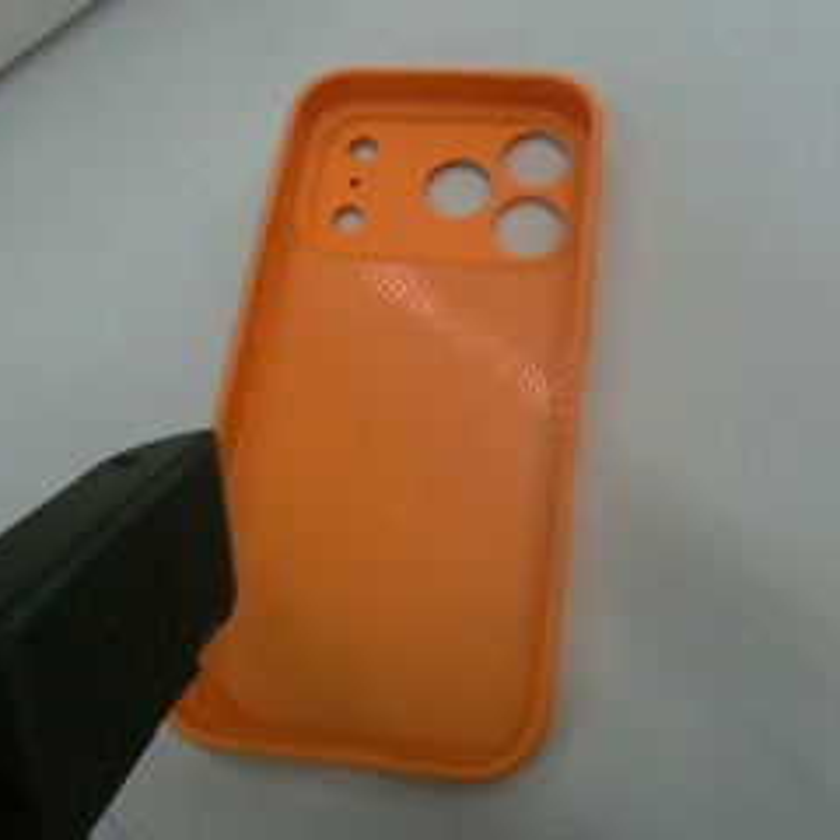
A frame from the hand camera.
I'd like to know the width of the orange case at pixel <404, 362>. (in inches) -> Approximately 3.0 in.
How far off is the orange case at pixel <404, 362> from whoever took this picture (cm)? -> Close to 17.1 cm.
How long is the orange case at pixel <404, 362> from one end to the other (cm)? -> About 16.1 cm.
